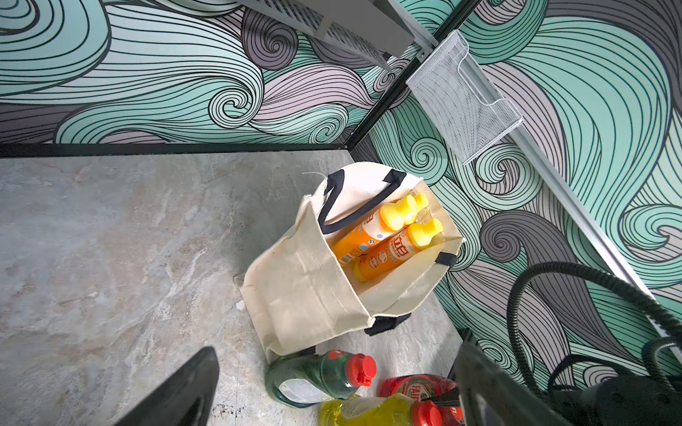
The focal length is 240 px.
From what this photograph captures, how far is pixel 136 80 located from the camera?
1.240 ft

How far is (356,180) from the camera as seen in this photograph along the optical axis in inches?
16.05

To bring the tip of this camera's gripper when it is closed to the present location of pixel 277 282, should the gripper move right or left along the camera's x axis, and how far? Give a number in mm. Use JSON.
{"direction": "left", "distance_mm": 80}

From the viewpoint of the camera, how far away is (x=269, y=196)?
562 millimetres

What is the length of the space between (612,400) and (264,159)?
65.3 centimetres

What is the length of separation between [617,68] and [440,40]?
378 millimetres

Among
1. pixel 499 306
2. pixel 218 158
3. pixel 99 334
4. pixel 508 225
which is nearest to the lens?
pixel 99 334

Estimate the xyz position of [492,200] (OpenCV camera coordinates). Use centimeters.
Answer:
(44.8, -4.7, 68.3)

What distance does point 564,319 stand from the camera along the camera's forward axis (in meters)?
0.630

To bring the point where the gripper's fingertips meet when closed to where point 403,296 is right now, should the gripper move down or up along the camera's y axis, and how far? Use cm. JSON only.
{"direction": "down", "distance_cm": 5.3}

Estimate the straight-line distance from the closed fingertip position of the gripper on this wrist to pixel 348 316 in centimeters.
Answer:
17.0

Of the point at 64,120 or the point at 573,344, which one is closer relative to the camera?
the point at 64,120

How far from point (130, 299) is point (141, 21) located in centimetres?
35.8

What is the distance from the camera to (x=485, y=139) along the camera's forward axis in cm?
59.7

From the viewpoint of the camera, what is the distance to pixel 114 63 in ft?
1.127

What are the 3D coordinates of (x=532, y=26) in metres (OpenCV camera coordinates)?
(0.458, -0.417, 0.556)

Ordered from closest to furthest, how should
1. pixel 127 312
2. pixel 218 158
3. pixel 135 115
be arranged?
pixel 127 312 → pixel 135 115 → pixel 218 158

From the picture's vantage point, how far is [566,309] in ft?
2.047

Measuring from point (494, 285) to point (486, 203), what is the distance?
238mm

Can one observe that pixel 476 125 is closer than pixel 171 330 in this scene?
No

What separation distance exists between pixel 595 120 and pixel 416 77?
0.408 metres

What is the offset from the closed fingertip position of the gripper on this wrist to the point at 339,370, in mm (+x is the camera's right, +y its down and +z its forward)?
(4, 116, 182)

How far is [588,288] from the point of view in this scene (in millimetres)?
588

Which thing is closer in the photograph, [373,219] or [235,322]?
[235,322]

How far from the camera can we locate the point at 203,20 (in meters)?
0.364

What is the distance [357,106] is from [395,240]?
18.89 inches

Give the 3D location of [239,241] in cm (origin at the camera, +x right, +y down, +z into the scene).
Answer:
(-19.0, 4.3, 46.6)
